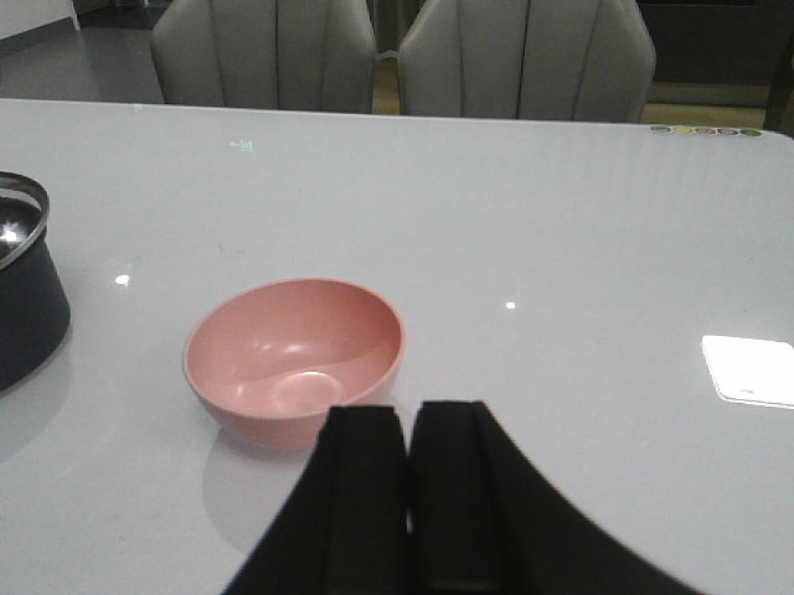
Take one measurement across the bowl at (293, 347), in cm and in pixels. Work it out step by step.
Real size ≈ 13.0 cm
Edge pixels: (208, 409), (387, 302)
Apparent size = √((387 - 208)² + (409 - 302)²) = 209 px
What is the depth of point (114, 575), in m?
0.31
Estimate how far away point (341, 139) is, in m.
0.81
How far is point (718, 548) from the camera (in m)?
0.32
